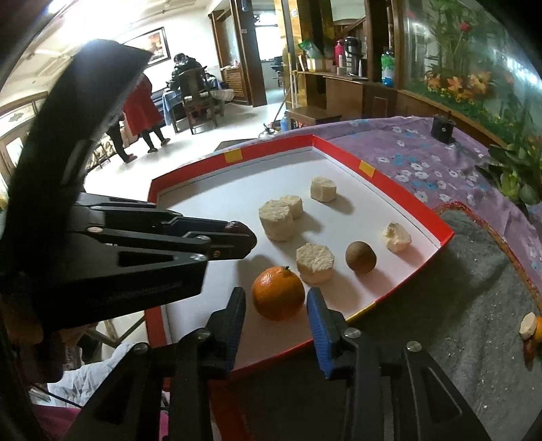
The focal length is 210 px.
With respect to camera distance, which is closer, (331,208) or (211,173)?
(331,208)

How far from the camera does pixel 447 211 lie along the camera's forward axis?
0.193 m

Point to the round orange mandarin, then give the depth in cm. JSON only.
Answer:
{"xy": [278, 293], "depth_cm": 11.0}

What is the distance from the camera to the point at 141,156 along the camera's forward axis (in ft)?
7.998

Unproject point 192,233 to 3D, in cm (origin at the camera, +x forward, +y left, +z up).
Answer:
(11.9, 4.8, 0.5)

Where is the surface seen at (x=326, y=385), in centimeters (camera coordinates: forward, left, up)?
(11.2, -3.5, -9.6)

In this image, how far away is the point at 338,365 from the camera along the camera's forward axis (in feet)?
0.209

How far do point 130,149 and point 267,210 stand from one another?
408.7cm

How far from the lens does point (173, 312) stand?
145 millimetres

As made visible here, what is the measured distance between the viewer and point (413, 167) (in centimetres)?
27.2

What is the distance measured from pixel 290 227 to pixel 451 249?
0.177 metres

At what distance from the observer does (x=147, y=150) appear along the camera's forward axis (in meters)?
2.552

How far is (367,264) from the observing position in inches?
5.60

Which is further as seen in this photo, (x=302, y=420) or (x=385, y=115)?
(x=385, y=115)

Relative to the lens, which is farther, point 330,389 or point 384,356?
point 330,389

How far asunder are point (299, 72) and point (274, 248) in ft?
6.774

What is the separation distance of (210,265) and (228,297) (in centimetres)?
3.5

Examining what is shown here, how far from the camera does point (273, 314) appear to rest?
111 mm
